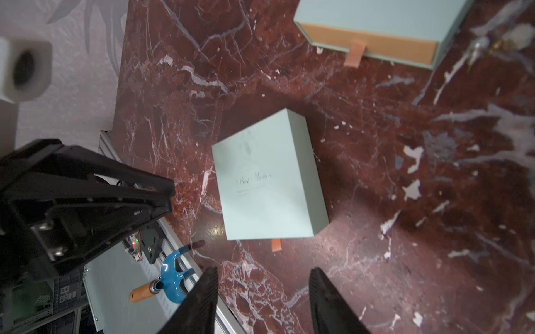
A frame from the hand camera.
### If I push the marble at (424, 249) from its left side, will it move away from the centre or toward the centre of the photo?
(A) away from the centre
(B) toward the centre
(A) away from the centre

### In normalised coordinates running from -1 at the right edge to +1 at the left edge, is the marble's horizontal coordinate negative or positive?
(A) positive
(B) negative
(B) negative

